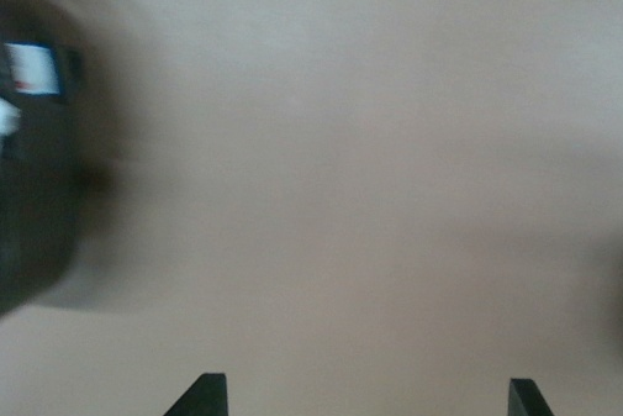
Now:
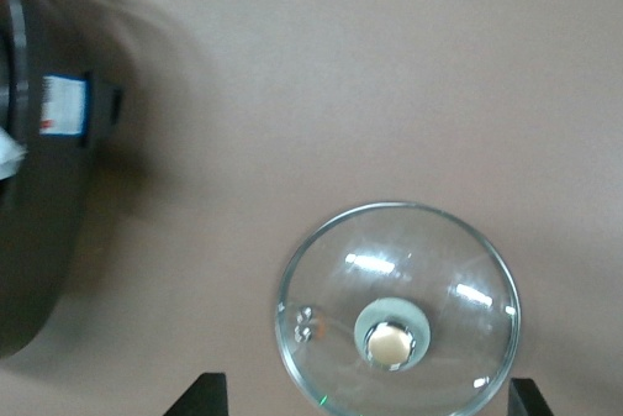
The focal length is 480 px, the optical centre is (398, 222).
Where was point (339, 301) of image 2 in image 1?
[304, 189]
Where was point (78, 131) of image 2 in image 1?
[54, 90]
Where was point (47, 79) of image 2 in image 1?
[11, 46]
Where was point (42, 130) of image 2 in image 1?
[18, 90]
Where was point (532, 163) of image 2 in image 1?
[434, 35]
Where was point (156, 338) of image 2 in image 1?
[167, 254]
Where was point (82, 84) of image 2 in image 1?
[46, 50]
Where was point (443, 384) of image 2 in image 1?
[404, 239]
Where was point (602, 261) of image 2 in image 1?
[511, 106]
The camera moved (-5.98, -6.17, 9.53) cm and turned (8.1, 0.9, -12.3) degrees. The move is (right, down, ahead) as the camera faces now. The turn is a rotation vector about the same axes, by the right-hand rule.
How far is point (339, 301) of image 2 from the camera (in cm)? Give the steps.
In image 1: (304, 189)
Lens distortion: small
Corrected for the turn = (304, 189) rotated by (-8.1, -0.9, 12.3) degrees = (298, 236)
Parallax in y = 236 − 301 = -65 px
Pixels from centre = 236 − 222 = 14 px
Depth = (focal length × move down − pixels from centre × move ahead) / parallax = (480 × (-6.17) − 14 × 9.53) / (-65) = (-2961.6 − 133.42) / (-65) = -3095.02 / (-65) = 47.6 cm
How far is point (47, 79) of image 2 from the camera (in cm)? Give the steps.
In image 1: (11, 46)
Lens distortion: small
Corrected for the turn = (11, 46) rotated by (-8.1, -0.9, 12.3) degrees = (57, 43)
Parallax in y = 43 − 79 = -36 px
Pixels from centre = 43 − 222 = -179 px
Depth = (focal length × move down − pixels from centre × move ahead) / parallax = (480 × (-6.17) − (-179) × 9.53) / (-36) = (-2961.6 − (-1705.87)) / (-36) = -1255.73 / (-36) = 34.9 cm
